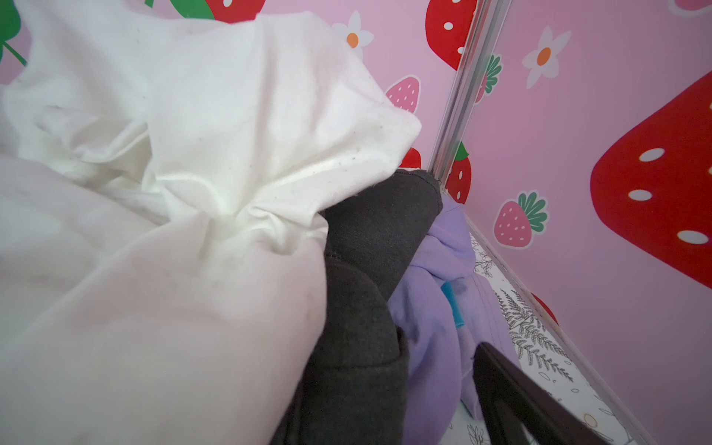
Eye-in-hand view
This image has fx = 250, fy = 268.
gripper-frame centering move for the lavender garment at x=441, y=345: Right: 5.8 centimeters; down: 5.1 centimeters.
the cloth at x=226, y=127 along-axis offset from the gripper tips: 5.0 centimeters.
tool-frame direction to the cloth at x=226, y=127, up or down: Up.
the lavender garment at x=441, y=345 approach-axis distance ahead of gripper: 4.4 centimeters.
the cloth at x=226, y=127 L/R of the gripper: Left.
